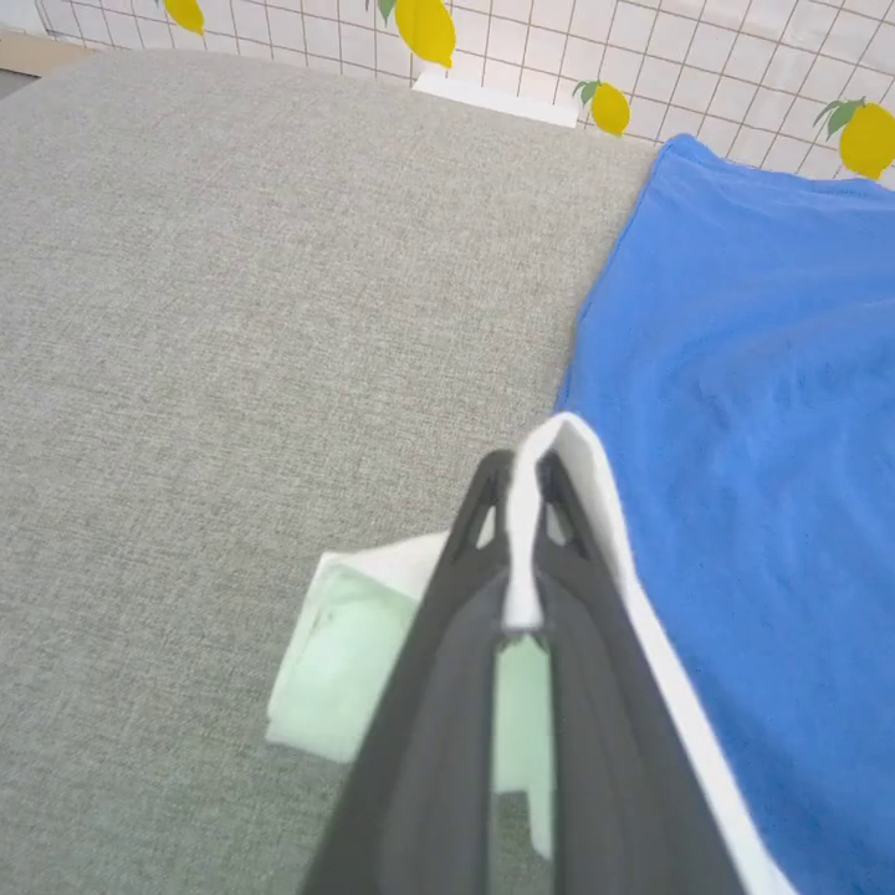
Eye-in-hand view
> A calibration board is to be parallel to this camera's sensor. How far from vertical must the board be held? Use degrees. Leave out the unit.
56
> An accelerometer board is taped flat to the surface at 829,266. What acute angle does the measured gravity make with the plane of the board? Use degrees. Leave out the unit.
83
